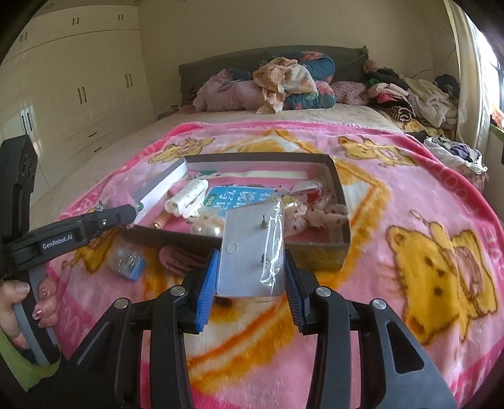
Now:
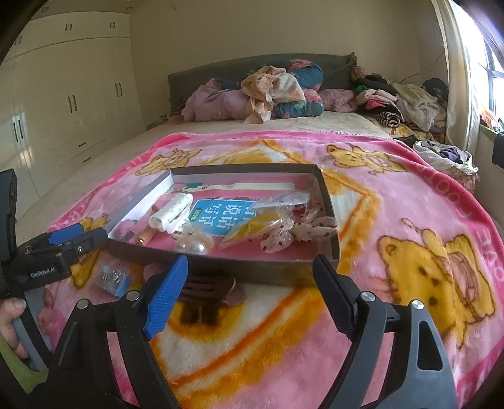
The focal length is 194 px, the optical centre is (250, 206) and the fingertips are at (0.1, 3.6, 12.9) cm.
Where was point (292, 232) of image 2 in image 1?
[305, 217]
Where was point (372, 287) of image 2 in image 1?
[380, 274]
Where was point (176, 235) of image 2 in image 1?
[192, 219]
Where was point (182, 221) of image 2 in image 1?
[197, 206]
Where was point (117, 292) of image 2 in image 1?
[131, 275]
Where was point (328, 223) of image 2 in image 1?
[339, 210]
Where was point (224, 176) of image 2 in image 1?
[237, 164]
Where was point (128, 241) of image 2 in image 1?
[144, 225]
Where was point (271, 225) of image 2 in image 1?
[286, 209]
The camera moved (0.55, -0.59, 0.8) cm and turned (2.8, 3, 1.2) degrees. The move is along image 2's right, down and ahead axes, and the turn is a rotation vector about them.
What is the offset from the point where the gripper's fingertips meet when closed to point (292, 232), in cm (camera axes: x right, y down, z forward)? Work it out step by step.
In image 1: (305, 217)
Lens distortion: small
Corrected for the turn = (305, 217) rotated by (-2.8, -3, -1.2) degrees = (295, 225)
Parallax in y = 225 − 232 = -7 px, too small to triangulate
Depth ≈ 20.1 cm
Right of the camera = (x − centre x) × depth ÷ focal length = (292 − 250) × 20.1 ÷ 194 = 4.4 cm
Down from the camera = (y − centre y) × depth ÷ focal length = (232 − 206) × 20.1 ÷ 194 = 2.7 cm
From the fingertips = (right, down, depth) − fingertips = (4.4, 2.7, 20.1) − (0.1, 3.6, 12.9) = (4.3, -0.9, 7.2) cm
Between the fingers? no
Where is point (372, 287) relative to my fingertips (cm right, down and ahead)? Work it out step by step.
In image 1: (380, 274)
Lens distortion: too large to triangulate
Depth ≈ 15.1 cm
Right of the camera ≈ 12.1 cm
Down from the camera ≈ 8.0 cm
From the fingertips = (right, down, depth) − fingertips = (12.1, 8.0, 15.1) − (0.1, 3.6, 12.9) = (12.0, 4.4, 2.2) cm
Between the fingers? no
